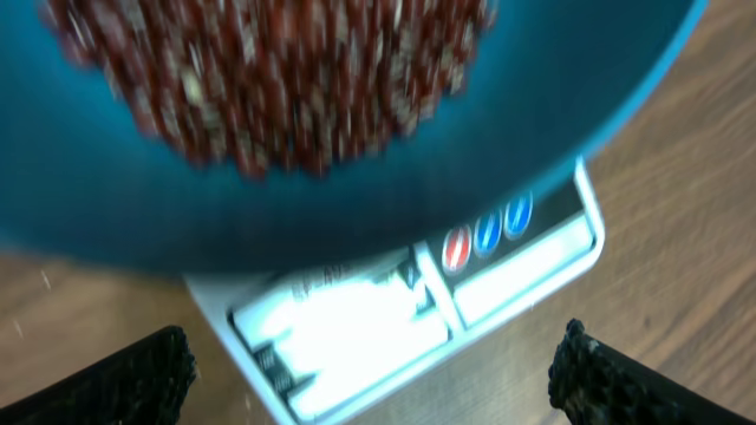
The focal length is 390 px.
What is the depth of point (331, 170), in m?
0.111
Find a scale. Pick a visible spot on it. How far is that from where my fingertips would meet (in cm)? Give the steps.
Where the fingertips would meet: pixel (375, 349), depth ≈ 9.5 cm
Scale: pixel (334, 331), depth ≈ 14.3 cm
Ahead = object depth - fingertip depth = 14.3 - 9.5 = 4.8 cm
Right of the fingertips ≈ -1.6 cm
Down from the fingertips ≈ 1.0 cm
Distance = √(ahead² + right² + down²) = √(4.8² + (-1.6)² + 1.0²) = 5.2 cm
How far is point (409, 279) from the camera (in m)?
0.146
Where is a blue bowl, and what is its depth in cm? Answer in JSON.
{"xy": [106, 201], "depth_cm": 7.0}
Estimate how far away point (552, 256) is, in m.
0.159
